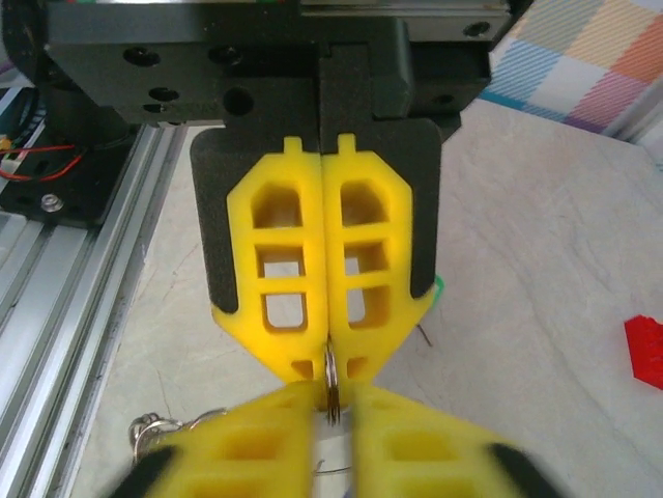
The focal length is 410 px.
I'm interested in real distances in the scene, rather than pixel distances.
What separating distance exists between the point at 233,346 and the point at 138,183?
0.552 feet

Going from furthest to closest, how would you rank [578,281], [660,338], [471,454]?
[578,281], [660,338], [471,454]

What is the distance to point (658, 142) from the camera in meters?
0.67

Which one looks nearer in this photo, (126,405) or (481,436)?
(481,436)

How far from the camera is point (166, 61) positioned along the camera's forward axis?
82 mm

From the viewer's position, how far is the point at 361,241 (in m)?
0.09

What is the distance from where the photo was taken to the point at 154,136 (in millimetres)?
378

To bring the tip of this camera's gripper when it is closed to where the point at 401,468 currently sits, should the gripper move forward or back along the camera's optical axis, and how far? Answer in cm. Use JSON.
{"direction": "back", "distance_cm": 3.4}

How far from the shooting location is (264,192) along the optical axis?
8.7cm

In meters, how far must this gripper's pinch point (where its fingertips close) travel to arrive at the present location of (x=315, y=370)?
0.009

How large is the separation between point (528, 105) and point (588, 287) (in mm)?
397

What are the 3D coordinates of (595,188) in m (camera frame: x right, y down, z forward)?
(0.372, -0.086, 0.559)

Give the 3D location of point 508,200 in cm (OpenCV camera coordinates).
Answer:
(21.6, -5.9, 48.3)

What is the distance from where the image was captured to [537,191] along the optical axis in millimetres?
511

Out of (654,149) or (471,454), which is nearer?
(471,454)

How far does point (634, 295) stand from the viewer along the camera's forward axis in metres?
0.45

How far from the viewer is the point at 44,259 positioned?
0.927 feet

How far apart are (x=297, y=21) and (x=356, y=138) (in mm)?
26

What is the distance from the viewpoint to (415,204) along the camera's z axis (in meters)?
0.09

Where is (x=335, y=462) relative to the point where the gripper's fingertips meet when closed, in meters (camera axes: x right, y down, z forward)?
(0.004, 0.101, 0.167)

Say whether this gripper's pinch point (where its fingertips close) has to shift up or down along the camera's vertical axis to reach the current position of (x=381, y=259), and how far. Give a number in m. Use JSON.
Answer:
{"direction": "up", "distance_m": 0.033}

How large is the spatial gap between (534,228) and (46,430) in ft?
1.57

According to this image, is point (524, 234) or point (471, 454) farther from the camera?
point (524, 234)

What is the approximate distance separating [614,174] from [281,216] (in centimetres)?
67.5

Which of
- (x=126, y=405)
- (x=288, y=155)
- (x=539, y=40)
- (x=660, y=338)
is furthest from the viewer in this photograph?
(x=539, y=40)

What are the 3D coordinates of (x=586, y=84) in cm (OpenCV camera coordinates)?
(42.7, -27.2, 66.2)

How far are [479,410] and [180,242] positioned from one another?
0.27 metres
